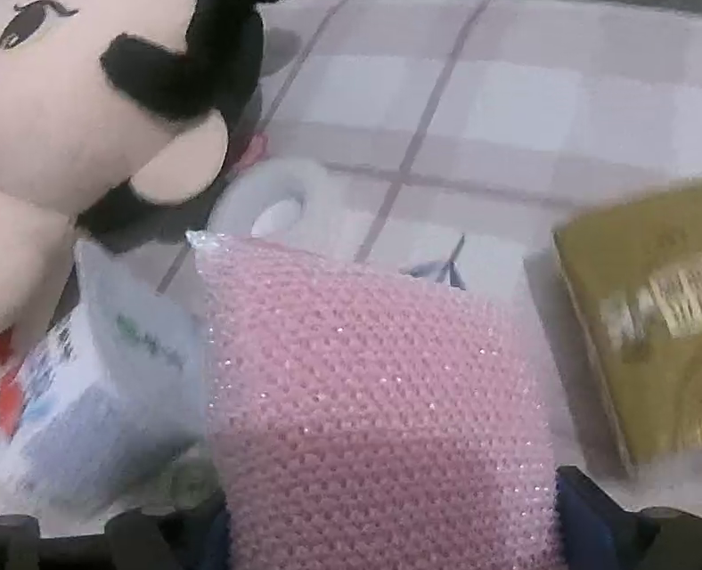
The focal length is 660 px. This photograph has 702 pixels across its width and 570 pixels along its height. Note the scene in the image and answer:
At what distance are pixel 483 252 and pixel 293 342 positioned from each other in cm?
11.9

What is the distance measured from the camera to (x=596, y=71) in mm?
247

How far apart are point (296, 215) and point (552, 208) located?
0.314 ft

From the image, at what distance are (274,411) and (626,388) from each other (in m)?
0.097

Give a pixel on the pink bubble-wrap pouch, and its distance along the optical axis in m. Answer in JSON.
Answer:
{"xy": [372, 394], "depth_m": 0.114}

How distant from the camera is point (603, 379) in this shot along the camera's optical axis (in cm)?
16.5

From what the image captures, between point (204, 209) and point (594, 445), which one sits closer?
point (594, 445)

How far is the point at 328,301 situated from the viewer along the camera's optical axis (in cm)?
11.9

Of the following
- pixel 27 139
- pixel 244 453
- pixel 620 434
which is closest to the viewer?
pixel 244 453

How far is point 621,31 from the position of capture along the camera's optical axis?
0.255m

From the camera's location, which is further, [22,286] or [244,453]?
[22,286]

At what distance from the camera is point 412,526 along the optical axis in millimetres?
107

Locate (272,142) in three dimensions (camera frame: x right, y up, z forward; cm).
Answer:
(-3.5, 6.2, 28.4)

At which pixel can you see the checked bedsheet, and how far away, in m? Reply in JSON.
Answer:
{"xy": [577, 91], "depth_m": 0.244}

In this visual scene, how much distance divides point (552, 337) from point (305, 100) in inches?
6.30

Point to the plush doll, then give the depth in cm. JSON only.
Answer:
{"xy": [61, 135], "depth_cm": 20.2}

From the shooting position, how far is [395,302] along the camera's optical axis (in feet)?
0.405

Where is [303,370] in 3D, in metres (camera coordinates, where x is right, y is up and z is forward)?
(-0.008, -0.014, 0.113)

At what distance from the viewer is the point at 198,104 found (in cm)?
22.4

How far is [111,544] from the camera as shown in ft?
0.272
